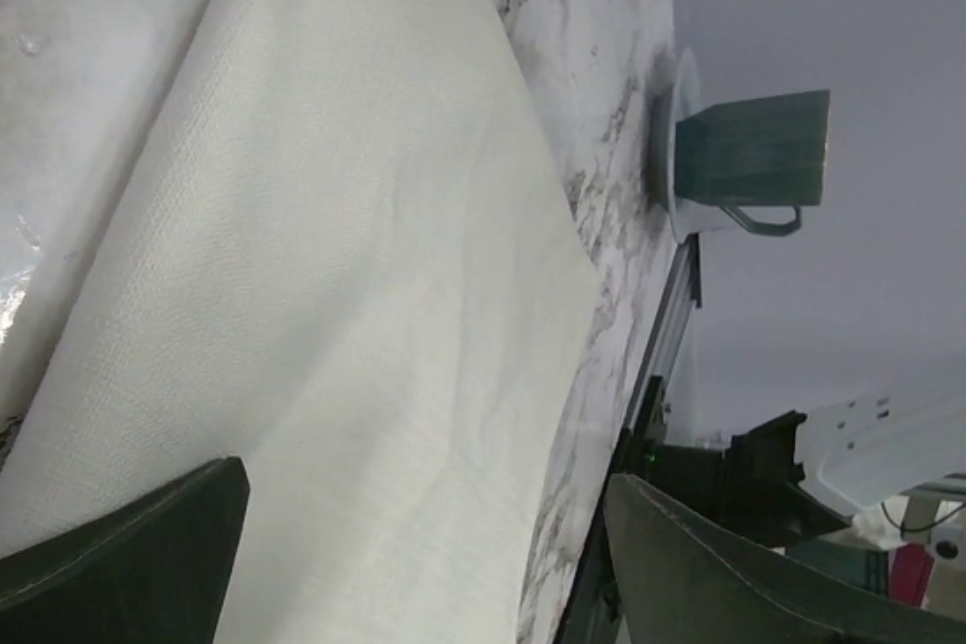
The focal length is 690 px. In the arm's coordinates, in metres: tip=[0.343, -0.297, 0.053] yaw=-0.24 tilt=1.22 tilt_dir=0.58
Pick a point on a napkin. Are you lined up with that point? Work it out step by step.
Napkin: at (340, 289)
Where the gripper would land if lowered straight down: (278, 473)
Offset right in the picture ≈ 0.024 m
Offset up in the picture ≈ 0.045 m
Picture right, in the arm's axes = (cos(yaw), sin(yaw)) = (cos(-0.24), sin(-0.24)) = (0.971, -0.238)
Picture up, in the arm's axes = (-sin(yaw), cos(yaw)) = (0.238, 0.971)
Move = offset right × picture right + offset up × picture up = 0.024 × (0.971, -0.238) + 0.045 × (0.238, 0.971) = (0.034, 0.038) m
New position = tip + move = (0.343, -0.297) + (0.034, 0.038) = (0.377, -0.259) m
Length of the move = √(0.034² + 0.038²) = 0.051 m
Lined up (within 0.02 m)? 0.051 ≥ 0.02, so no
